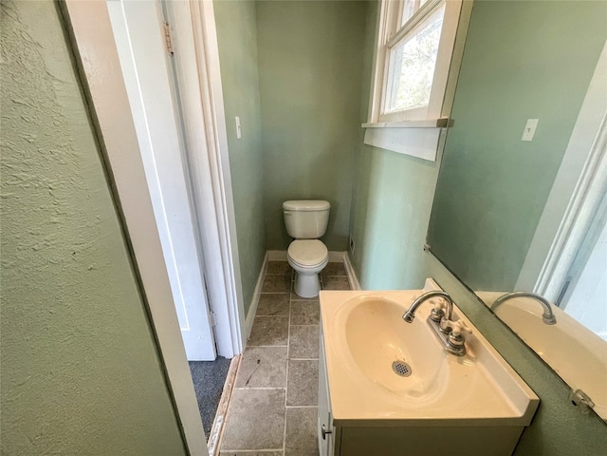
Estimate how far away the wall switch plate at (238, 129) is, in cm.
145.3
